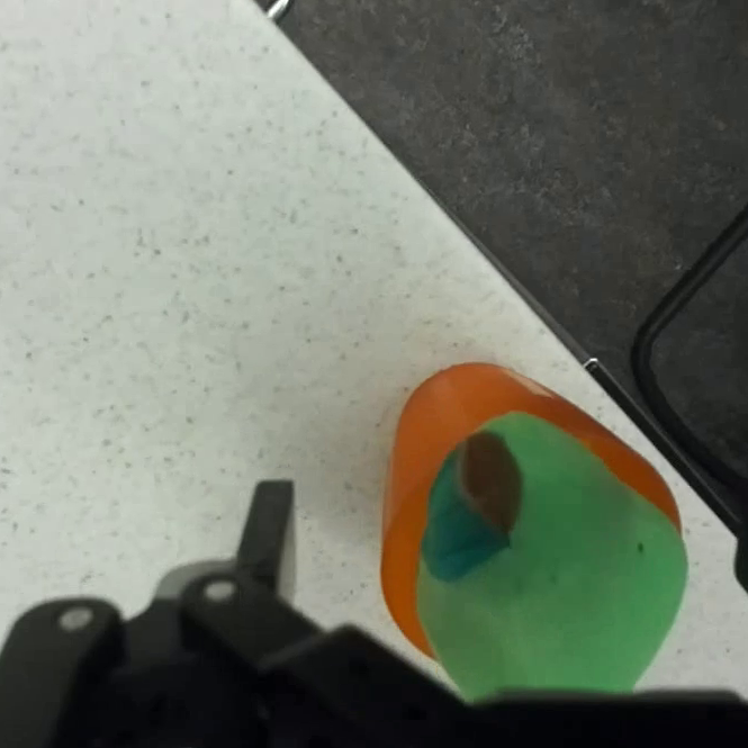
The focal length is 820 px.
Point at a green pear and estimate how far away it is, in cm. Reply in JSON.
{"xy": [555, 561], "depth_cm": 16.5}
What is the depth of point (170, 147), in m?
0.242
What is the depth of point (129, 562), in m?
0.298
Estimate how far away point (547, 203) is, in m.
1.146
